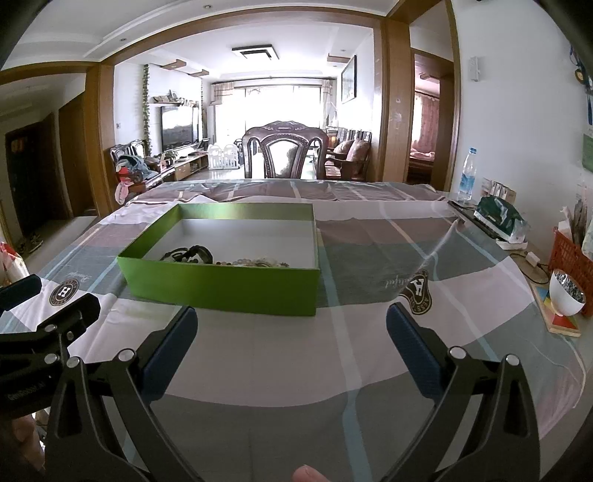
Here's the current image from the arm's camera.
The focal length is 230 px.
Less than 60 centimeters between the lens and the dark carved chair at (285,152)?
no

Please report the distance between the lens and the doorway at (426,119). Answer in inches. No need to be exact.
178 inches

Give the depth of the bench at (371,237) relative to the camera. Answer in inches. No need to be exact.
18 inches

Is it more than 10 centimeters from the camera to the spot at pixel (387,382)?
yes

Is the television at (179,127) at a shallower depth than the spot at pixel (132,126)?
no

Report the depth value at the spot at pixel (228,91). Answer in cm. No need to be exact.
479 centimeters

